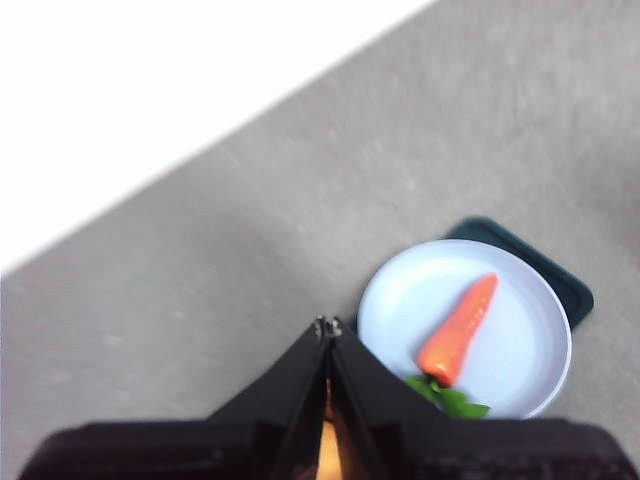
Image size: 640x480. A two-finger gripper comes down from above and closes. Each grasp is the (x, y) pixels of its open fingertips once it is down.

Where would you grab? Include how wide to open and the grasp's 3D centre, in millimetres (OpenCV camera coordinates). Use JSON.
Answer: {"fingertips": [[439, 314], [493, 329]], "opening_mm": 54, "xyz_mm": [144, 85, 472]}

